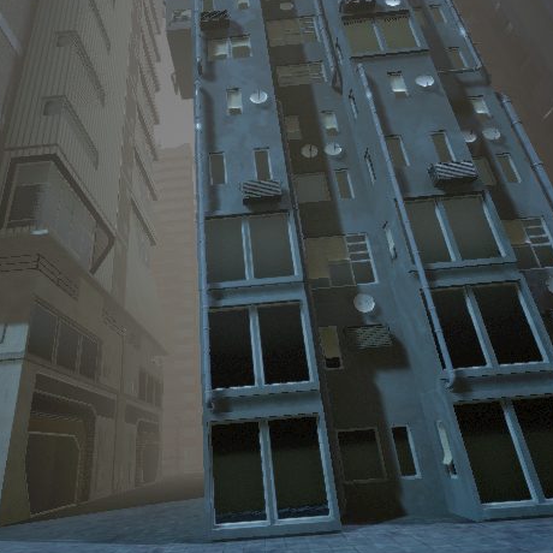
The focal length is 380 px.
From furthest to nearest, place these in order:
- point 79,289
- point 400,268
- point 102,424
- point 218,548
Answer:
point 102,424
point 79,289
point 400,268
point 218,548

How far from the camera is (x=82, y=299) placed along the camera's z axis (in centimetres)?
2137

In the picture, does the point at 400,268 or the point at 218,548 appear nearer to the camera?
the point at 218,548

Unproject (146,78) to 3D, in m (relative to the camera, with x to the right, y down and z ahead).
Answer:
(-15.15, -22.79, 43.22)

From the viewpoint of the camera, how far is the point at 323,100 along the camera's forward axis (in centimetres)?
1621

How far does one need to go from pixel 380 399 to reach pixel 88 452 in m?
17.4

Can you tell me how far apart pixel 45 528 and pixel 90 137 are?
74.1 feet

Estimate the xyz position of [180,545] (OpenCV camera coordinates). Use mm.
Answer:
(-2141, 5962, 8346)

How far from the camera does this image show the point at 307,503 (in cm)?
897

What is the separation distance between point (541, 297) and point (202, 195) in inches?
434

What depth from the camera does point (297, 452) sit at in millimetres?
9407

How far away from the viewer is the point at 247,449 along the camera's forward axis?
939 centimetres

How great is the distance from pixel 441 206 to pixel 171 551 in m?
11.6

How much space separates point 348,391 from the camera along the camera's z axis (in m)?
11.4

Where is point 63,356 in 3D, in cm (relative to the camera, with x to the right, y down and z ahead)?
(-1109, 415, 1898)

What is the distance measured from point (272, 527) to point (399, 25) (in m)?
18.1

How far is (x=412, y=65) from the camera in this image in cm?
1492

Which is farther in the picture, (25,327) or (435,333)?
(25,327)

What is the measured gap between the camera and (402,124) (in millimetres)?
13689

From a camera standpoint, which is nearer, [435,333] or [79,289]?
[435,333]

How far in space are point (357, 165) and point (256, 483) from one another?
1130 cm

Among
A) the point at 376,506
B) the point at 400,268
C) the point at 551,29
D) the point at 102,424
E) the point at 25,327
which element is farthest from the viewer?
the point at 551,29

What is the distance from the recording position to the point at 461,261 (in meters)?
11.4
